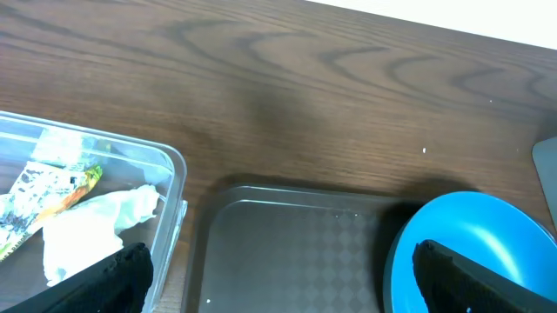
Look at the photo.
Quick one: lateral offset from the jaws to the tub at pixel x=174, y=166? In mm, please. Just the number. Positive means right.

-70

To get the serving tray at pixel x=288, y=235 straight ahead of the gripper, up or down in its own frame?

down

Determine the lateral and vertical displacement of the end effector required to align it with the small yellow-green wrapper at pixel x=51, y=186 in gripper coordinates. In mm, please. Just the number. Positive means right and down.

[-178, 45]

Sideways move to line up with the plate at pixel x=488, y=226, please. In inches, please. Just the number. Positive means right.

9.0

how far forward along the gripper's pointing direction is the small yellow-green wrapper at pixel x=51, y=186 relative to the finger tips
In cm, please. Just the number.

11.5

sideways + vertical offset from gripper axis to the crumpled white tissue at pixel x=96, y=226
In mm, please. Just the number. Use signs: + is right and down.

[-151, 81]

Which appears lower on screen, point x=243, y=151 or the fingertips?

the fingertips

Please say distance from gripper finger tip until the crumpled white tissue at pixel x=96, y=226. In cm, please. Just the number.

20.4

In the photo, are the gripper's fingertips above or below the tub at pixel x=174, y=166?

below

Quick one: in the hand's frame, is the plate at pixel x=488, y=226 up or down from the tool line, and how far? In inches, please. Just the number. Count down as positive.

5.2

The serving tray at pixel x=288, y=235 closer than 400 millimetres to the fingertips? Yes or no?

yes

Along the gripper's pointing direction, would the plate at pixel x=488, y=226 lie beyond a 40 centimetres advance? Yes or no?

no

